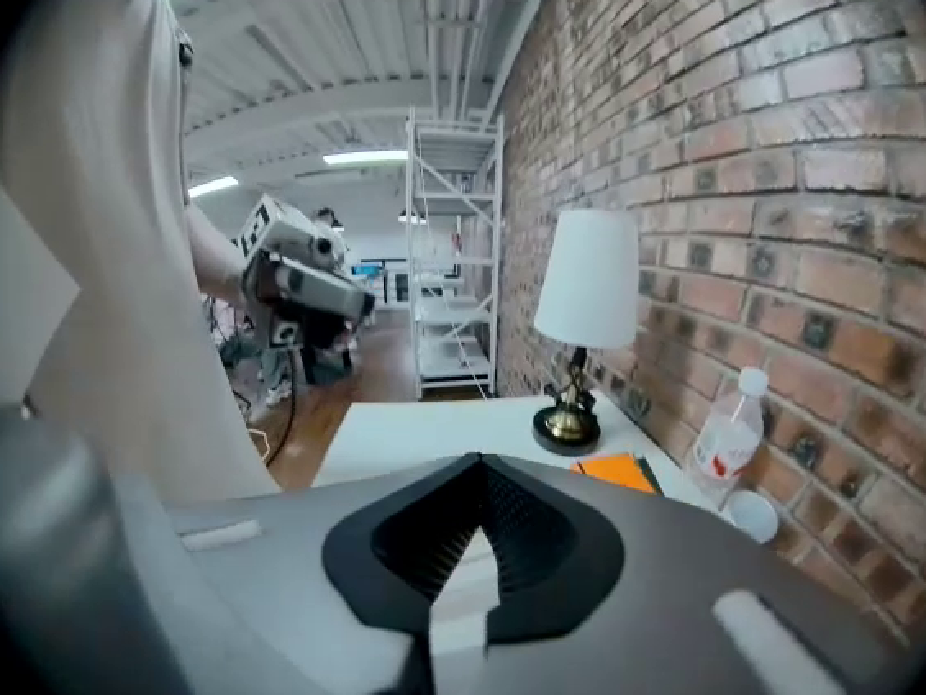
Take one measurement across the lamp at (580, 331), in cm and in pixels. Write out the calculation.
True size ≈ 13.7 cm
Edges: (537, 330), (634, 334)
Size in pixels = √((634 − 537)² + (334 − 330)²) = 97 px
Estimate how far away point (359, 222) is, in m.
3.68
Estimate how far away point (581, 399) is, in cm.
41.1
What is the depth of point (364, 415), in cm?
48.1
